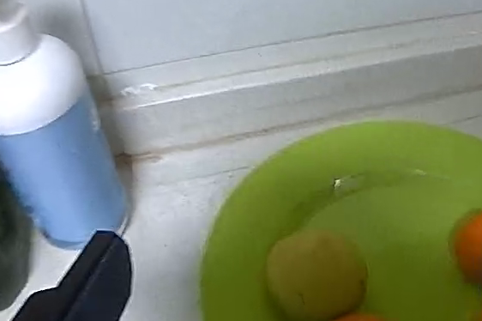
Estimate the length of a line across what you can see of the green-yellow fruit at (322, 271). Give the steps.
True span ≈ 4.7 cm
Endpoints: (270, 295), (359, 256)
Span in pixels = √((359 − 270)² + (295 − 256)²) = 97 px
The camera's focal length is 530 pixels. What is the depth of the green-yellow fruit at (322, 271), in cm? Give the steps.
Depth = focal length × true span ÷ span in pixels = 530 × 4.7 ÷ 97 = 25.7 cm
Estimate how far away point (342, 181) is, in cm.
32.5
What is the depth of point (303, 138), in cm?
33.6
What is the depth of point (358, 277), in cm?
24.3
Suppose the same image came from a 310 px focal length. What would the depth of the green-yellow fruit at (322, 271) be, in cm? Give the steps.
Depth = focal length × true span ÷ span in pixels = 310 × 4.7 ÷ 97 = 15.0 cm
